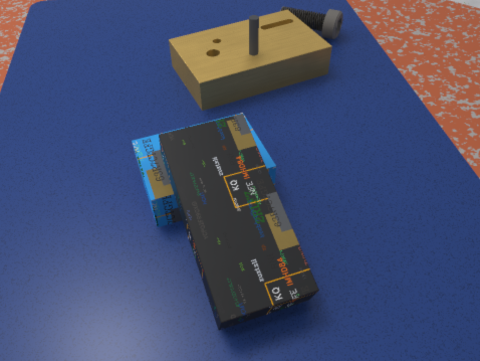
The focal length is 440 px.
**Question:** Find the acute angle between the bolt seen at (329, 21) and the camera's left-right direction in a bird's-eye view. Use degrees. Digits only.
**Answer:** 27

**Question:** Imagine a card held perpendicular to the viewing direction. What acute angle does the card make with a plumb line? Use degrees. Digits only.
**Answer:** 45

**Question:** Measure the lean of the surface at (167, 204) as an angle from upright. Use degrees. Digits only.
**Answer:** 0

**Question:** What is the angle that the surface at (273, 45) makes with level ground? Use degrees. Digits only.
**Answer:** 0

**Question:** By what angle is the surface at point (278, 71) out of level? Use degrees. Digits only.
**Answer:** 90

